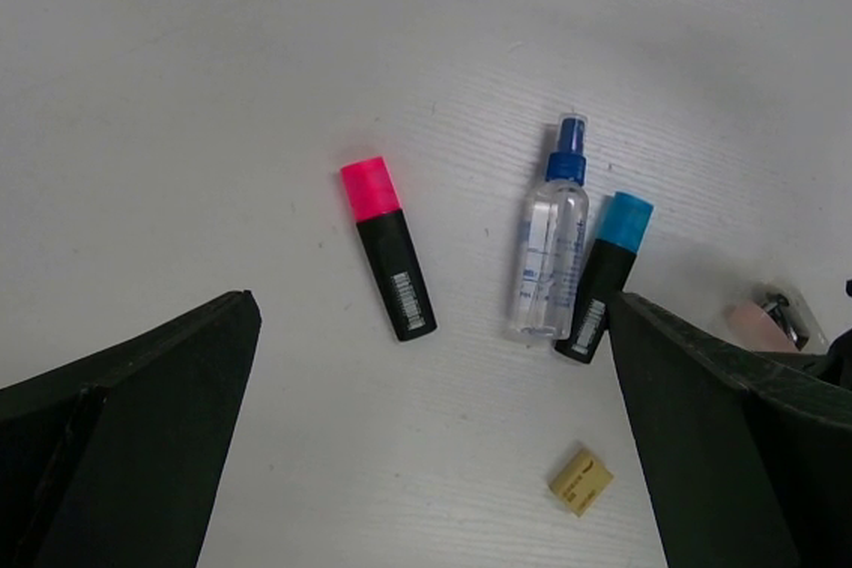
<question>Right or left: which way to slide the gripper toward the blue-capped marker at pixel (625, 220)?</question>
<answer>Right.</answer>
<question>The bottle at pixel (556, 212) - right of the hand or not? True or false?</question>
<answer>True.</answer>
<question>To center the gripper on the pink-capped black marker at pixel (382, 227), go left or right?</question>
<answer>Left.</answer>
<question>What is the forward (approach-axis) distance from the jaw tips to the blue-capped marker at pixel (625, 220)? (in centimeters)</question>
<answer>15.0cm.</answer>
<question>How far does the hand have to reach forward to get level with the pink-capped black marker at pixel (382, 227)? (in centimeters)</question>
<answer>13.1cm.</answer>
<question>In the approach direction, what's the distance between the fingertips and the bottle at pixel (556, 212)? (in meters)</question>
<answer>0.146m.</answer>
